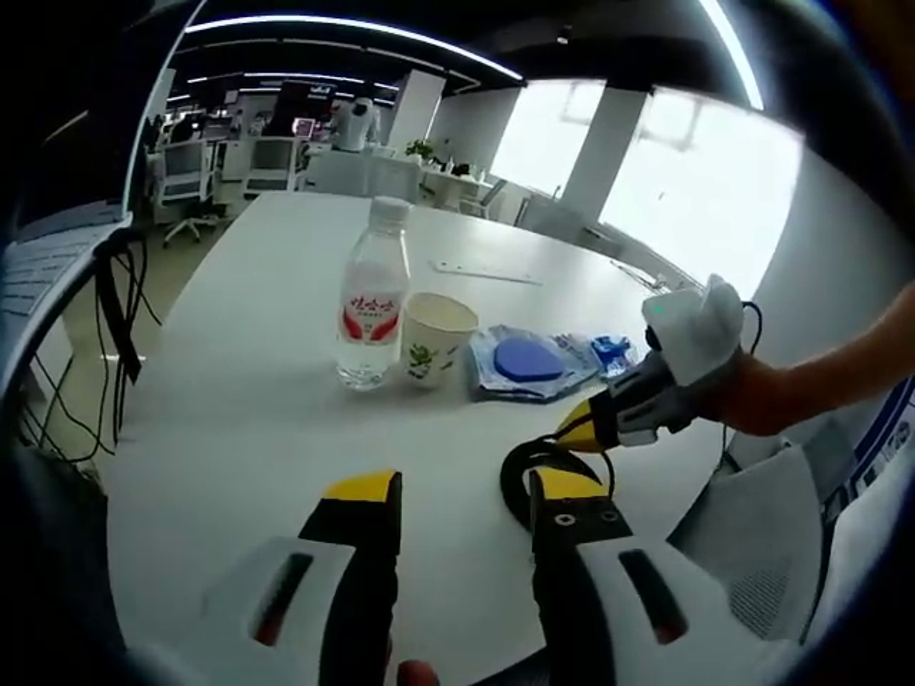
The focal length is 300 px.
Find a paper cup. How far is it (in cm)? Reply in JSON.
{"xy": [431, 342], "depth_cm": 27.0}
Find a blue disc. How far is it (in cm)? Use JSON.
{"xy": [522, 360], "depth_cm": 38.6}
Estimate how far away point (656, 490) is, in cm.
27.2
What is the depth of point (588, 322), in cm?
61.9
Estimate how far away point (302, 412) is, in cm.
23.1
